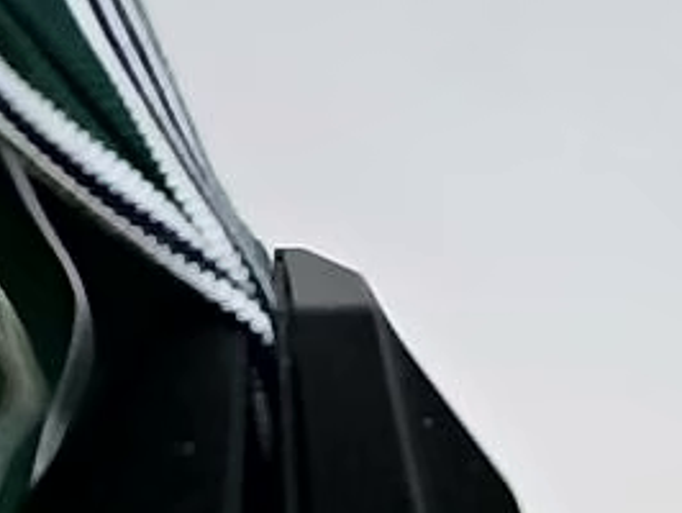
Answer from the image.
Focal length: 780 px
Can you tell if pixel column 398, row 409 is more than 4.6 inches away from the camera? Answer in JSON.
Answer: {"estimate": false}
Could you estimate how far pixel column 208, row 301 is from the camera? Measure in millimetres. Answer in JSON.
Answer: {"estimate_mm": 71}
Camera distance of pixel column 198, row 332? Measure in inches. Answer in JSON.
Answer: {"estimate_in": 2.7}
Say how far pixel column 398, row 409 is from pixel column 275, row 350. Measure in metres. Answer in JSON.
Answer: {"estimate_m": 0.011}
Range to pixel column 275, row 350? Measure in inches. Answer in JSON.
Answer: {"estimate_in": 2.7}
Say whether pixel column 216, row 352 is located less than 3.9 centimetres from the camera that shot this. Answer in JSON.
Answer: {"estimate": false}
